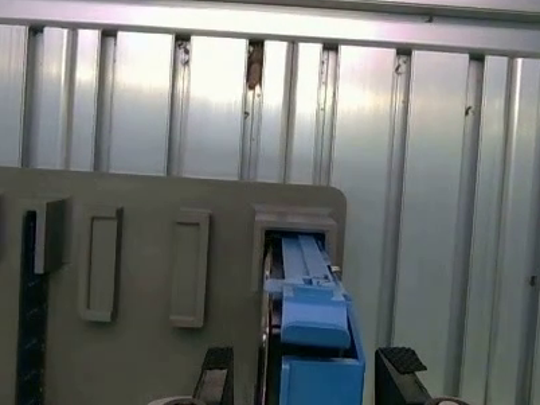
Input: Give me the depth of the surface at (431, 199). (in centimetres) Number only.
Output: 29
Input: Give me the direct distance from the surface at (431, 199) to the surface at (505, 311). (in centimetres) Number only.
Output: 7
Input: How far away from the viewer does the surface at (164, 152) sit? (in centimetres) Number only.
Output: 29
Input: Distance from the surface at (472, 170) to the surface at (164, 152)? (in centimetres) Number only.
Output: 17
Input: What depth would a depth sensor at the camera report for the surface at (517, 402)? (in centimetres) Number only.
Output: 30
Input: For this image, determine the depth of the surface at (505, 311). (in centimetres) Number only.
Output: 30
